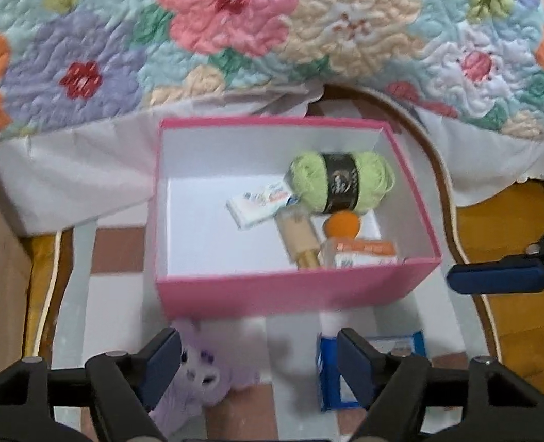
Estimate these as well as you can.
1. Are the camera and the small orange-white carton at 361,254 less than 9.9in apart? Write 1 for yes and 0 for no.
0
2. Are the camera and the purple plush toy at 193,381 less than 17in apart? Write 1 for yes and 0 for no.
1
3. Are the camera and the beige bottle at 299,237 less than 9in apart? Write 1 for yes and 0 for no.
0
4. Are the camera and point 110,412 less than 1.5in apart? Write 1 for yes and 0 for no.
0
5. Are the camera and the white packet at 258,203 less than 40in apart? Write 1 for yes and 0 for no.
1
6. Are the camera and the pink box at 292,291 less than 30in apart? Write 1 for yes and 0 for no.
1
